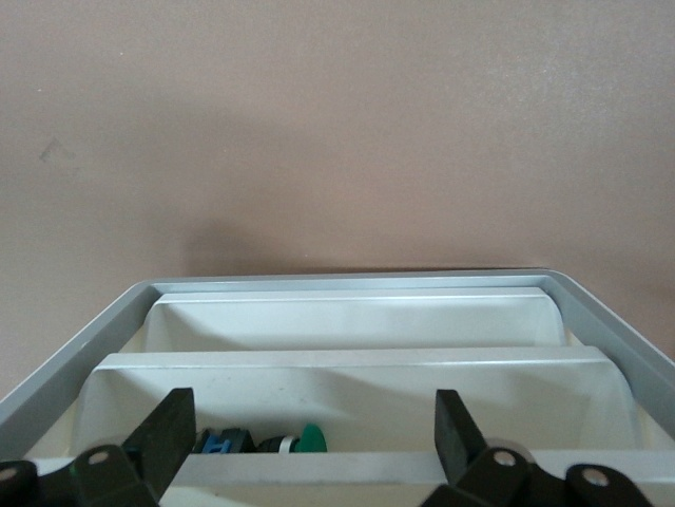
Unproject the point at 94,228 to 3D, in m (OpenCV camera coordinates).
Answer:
(-0.175, -0.021, 0.289)

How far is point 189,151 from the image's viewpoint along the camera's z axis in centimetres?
26.3

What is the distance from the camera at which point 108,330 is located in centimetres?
22.9

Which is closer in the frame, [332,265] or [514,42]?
[514,42]

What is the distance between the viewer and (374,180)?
10.22 inches

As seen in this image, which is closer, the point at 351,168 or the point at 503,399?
the point at 503,399

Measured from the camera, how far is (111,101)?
25.6cm

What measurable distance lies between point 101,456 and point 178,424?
0.104 ft

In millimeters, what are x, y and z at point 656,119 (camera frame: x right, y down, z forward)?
(181, -79, 233)

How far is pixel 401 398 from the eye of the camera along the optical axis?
20.6 centimetres

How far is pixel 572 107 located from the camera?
234mm

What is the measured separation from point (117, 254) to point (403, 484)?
0.26 m

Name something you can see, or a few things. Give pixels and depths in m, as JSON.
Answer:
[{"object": "green-capped button", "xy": [306, 438], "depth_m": 0.208}]

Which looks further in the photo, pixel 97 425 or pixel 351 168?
pixel 351 168

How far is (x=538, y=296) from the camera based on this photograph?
25.1 centimetres

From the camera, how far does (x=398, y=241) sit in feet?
0.90

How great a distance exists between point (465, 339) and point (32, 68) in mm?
323

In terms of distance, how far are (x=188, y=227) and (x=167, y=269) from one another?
0.126 feet
